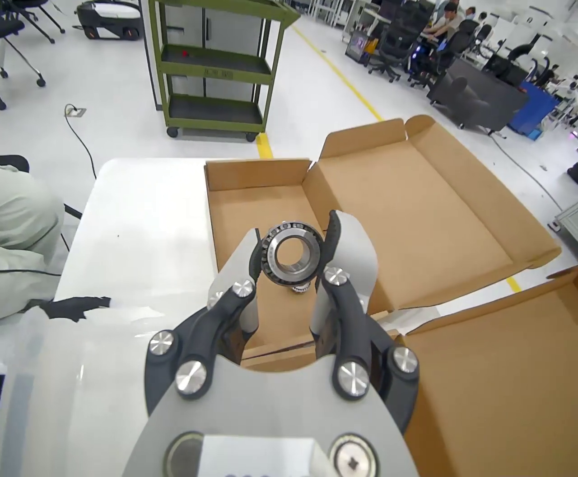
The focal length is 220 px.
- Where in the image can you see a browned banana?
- can't see any browned banana
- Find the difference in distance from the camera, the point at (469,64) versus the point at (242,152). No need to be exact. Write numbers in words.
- seven hundred fifty-five millimetres
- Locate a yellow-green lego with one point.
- can't see any yellow-green lego
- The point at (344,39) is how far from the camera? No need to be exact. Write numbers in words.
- three thousand seven hundred forty-nine millimetres
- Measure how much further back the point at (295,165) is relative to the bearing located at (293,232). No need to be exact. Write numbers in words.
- three hundred eleven millimetres
